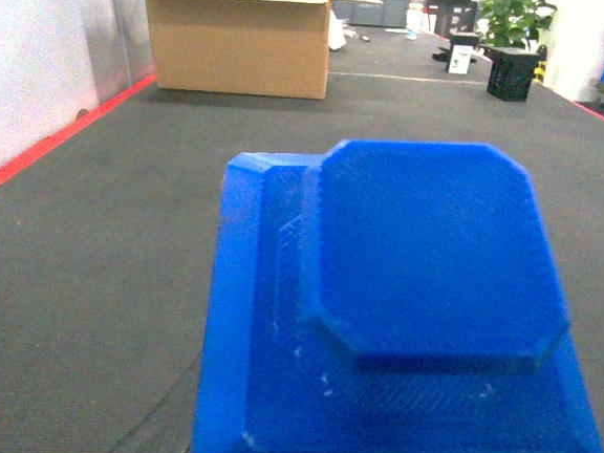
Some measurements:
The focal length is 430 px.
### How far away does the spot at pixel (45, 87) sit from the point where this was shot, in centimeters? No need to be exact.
Approximately 84 centimeters.

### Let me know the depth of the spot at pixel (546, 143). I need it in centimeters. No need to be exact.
Somewhere near 94 centimeters.

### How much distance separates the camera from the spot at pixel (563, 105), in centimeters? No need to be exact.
About 124 centimeters.

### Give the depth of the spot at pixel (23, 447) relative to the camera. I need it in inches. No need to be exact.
Close to 12 inches.

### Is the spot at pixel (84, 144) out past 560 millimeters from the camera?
yes

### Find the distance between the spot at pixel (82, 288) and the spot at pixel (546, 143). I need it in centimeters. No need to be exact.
roughly 96 centimeters

